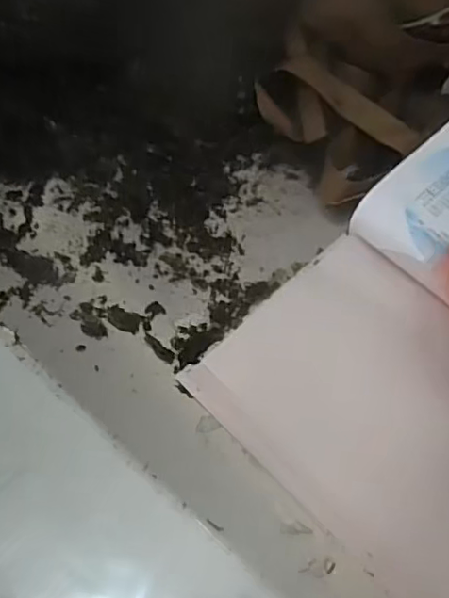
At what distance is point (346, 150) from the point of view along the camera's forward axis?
607mm

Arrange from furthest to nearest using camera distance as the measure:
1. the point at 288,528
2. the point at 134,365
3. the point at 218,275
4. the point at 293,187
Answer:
the point at 293,187
the point at 218,275
the point at 134,365
the point at 288,528

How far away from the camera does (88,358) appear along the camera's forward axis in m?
0.495

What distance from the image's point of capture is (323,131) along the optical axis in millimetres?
621

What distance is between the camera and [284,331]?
0.508 meters

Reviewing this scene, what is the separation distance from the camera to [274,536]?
41.5 centimetres

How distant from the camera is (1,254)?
1.816ft

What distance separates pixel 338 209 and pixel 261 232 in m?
0.078

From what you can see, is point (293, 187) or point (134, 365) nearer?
point (134, 365)

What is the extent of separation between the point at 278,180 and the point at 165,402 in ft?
0.880

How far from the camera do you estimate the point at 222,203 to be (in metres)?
0.595

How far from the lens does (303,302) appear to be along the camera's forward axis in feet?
1.727

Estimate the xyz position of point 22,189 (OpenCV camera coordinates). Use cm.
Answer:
(-21.1, -10.1, 59.5)

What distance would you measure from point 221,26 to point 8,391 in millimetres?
456

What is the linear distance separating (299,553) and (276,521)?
0.105 ft

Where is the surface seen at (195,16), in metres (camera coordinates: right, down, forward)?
(-0.036, -0.279, 0.684)

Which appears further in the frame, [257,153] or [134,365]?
[257,153]

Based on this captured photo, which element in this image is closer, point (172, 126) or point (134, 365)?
point (134, 365)

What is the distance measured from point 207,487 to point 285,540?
0.080 metres

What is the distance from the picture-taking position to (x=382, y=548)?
1.341ft

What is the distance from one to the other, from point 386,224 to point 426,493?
0.767ft

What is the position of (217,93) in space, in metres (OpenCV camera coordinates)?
(-0.012, -0.199, 0.659)

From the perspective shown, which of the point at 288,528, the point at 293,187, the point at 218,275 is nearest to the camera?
the point at 288,528
